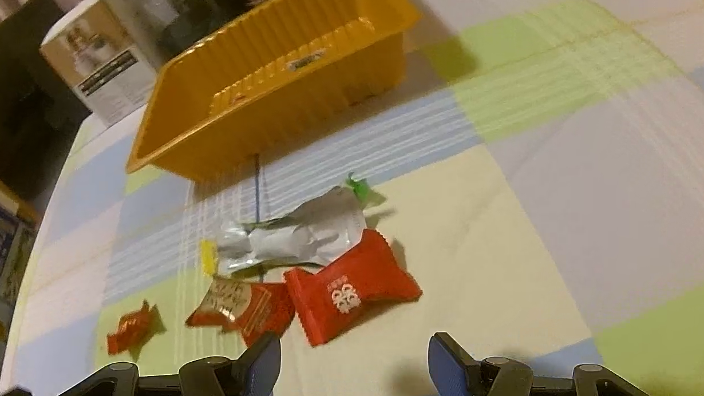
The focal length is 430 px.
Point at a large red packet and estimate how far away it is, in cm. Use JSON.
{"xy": [331, 298], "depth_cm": 22.2}
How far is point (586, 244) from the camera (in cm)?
20.2
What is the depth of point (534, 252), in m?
0.213
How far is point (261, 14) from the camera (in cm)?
42.0
